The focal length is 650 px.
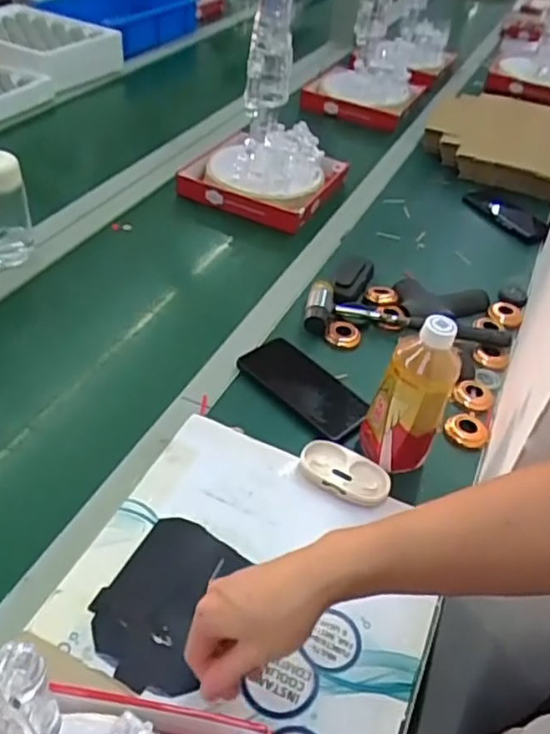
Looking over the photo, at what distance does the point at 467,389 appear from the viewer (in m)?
0.797

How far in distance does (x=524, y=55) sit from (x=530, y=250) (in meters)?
1.004

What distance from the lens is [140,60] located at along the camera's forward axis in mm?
1587

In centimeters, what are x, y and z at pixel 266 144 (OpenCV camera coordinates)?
(-1.4, -36.7, 106.4)

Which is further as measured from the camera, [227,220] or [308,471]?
[227,220]

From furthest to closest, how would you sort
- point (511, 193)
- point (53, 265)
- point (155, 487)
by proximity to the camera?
1. point (511, 193)
2. point (53, 265)
3. point (155, 487)

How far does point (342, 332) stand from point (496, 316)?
237 mm

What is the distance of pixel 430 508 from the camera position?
436 millimetres

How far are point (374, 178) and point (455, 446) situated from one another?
2.147 feet

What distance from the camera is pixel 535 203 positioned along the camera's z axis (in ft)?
3.972

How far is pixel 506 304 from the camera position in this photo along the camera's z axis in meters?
0.935

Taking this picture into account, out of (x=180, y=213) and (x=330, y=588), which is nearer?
(x=330, y=588)

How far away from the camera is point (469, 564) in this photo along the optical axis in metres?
0.419

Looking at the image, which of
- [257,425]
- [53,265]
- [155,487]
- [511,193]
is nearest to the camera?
[155,487]

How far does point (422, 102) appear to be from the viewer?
1.484 metres

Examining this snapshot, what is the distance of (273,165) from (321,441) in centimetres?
54.9

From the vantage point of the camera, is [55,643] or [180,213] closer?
[55,643]

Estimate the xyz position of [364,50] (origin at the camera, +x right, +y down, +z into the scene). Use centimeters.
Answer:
(20.4, -71.8, 146.4)

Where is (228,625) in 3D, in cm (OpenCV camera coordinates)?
(-3.1, 17.3, 44.1)

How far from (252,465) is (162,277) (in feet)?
1.931

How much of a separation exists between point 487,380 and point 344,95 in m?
0.907

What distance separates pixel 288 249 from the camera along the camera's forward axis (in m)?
1.064

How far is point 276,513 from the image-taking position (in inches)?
25.33
